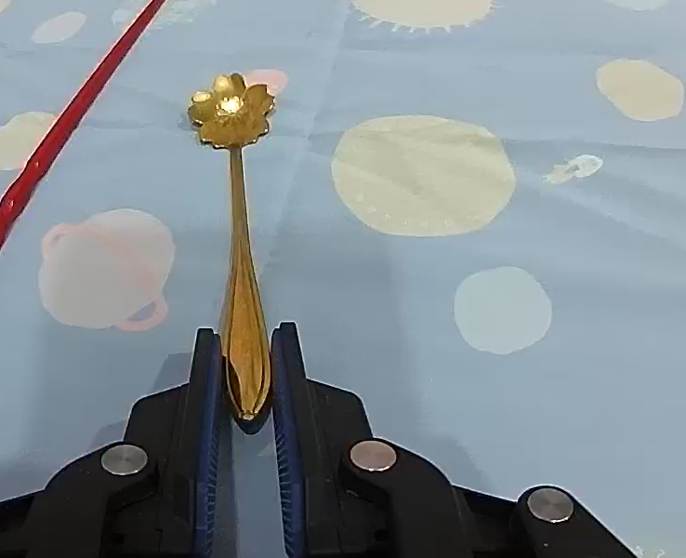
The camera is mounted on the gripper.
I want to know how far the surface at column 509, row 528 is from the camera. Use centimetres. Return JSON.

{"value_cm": 7.6}

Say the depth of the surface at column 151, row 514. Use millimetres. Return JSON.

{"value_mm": 72}

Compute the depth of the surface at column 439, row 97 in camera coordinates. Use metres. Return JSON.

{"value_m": 0.185}

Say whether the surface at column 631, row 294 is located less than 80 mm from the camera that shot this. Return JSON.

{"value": false}

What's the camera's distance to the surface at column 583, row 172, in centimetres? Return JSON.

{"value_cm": 16.2}

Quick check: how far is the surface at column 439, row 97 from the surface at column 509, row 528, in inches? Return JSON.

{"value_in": 5.7}

